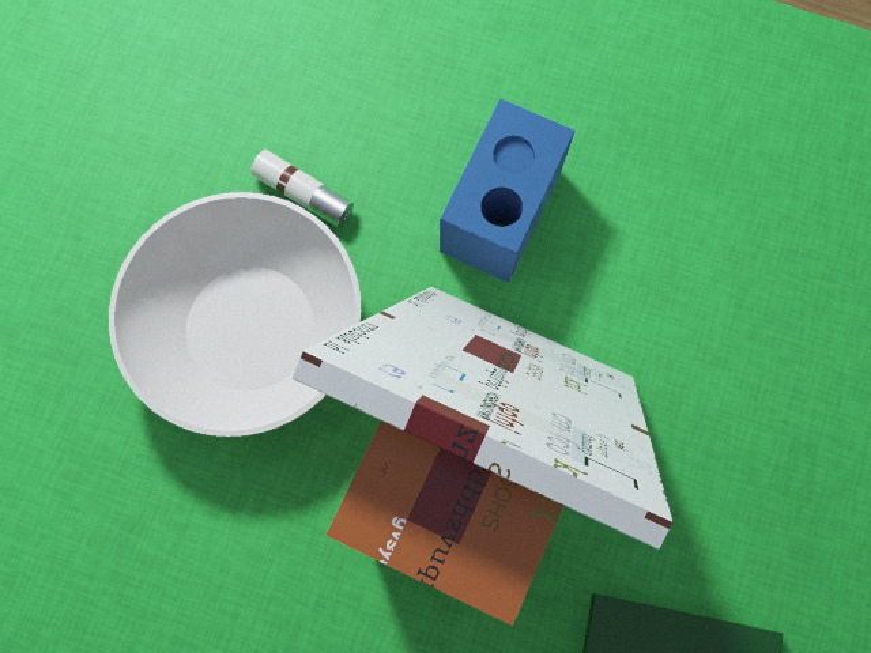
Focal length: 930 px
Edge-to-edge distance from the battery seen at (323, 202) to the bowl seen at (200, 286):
0.021 m
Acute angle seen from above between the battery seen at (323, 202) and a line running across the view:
32 degrees
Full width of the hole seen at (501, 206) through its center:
0.024 m
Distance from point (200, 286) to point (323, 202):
0.091 m
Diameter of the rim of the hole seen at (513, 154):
0.024 m
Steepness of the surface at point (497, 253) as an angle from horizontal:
90 degrees
